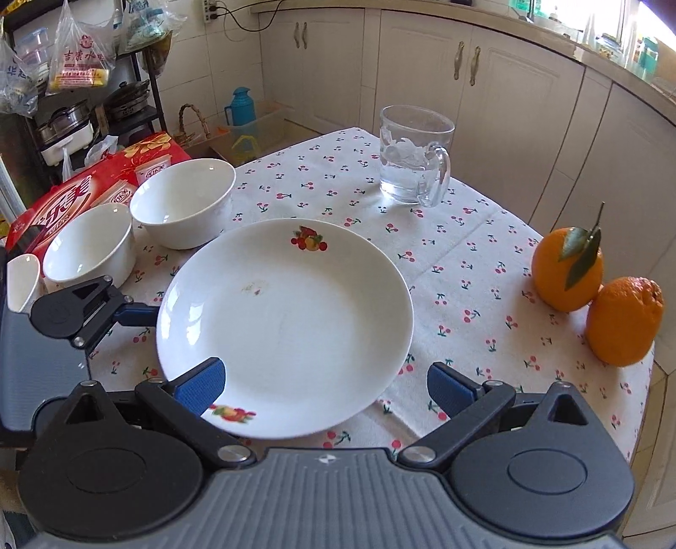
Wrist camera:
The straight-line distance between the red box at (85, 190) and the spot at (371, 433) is 61.0 centimetres.
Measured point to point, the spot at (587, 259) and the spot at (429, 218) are 17.8 centimetres apart.
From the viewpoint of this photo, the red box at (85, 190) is 43.8 centimetres away.
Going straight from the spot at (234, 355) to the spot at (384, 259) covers 13.6 centimetres.
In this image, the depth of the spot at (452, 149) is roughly 100.1 centimetres.
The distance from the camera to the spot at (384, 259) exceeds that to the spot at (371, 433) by 5.1 centimetres.
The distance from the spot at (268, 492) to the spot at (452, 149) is 119.5 centimetres.
